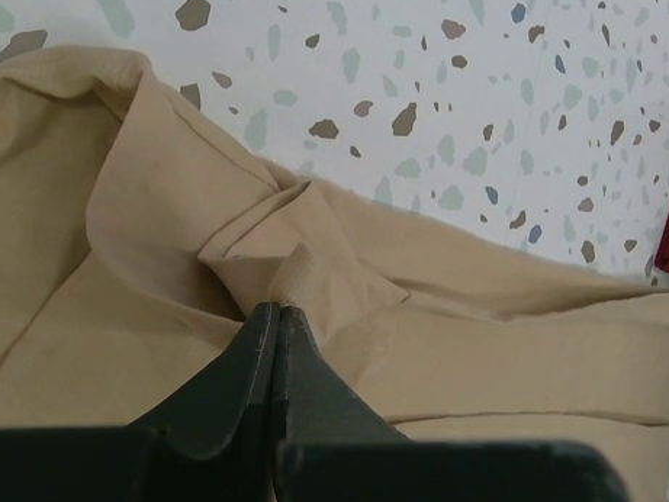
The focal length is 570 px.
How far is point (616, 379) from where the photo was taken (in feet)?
1.648

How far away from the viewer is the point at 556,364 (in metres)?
0.453

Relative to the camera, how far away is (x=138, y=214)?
0.249m

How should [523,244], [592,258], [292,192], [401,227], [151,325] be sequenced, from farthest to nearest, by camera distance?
[592,258] > [523,244] > [401,227] > [292,192] > [151,325]

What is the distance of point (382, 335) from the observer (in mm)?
349

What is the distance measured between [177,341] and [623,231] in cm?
39.1

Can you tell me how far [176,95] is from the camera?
9.89 inches

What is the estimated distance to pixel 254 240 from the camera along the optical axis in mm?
276

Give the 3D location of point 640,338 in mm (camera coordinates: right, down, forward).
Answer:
(274, 78, 518)

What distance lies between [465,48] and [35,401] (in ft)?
1.029

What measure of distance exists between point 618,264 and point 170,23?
41.3 centimetres

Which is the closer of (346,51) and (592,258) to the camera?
(346,51)

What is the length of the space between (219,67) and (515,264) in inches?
9.75

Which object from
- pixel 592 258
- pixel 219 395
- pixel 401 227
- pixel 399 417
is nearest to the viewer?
pixel 219 395

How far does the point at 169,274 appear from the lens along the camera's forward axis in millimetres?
260

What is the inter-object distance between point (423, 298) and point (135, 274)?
18.1cm

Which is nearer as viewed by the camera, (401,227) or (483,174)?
(401,227)

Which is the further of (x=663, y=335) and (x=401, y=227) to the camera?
(x=663, y=335)

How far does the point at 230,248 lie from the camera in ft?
0.880

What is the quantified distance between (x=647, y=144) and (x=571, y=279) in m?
0.155

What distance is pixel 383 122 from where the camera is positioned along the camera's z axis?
13.07 inches

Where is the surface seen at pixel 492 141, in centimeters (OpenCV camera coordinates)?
(10.7, -7.5, 38.6)

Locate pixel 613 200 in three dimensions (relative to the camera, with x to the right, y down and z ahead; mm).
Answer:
(231, -42, 474)
